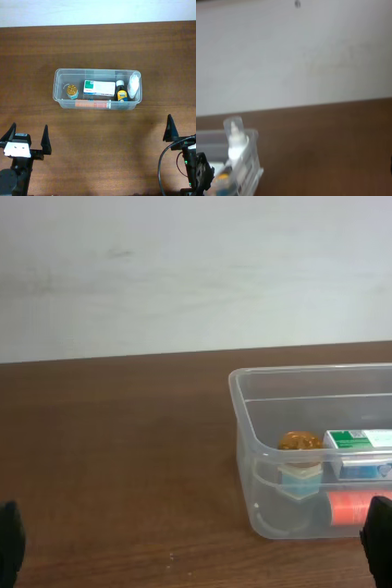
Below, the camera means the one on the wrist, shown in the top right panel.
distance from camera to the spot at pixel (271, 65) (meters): 0.610
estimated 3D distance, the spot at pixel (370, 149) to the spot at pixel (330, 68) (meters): 0.305
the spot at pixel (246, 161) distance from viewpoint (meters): 0.292
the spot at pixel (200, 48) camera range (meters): 0.602
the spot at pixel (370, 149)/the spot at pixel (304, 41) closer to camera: spot at pixel (370, 149)
